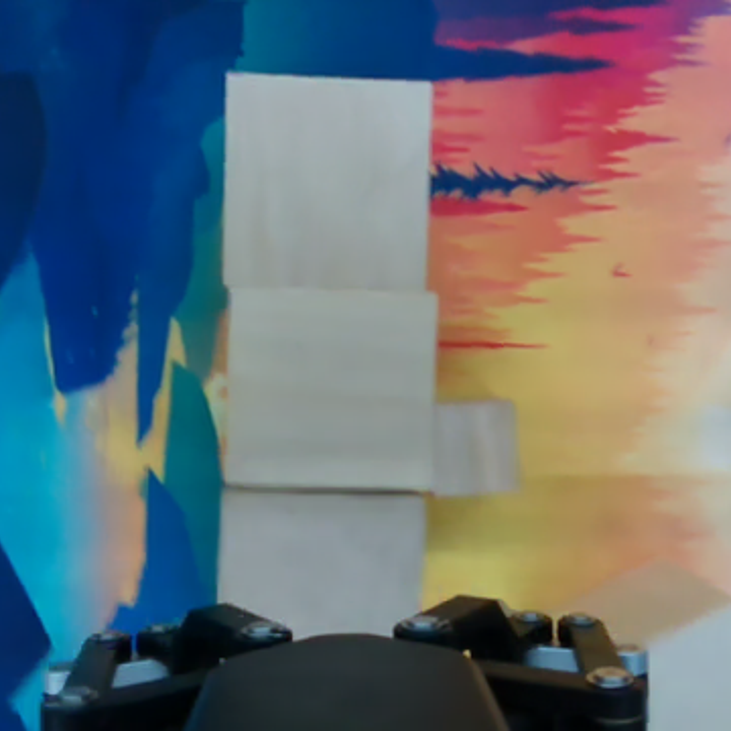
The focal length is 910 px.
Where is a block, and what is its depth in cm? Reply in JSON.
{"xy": [329, 135], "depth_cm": 26.1}
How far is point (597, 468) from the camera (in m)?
0.331
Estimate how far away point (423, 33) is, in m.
0.319
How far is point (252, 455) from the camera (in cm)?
26.4
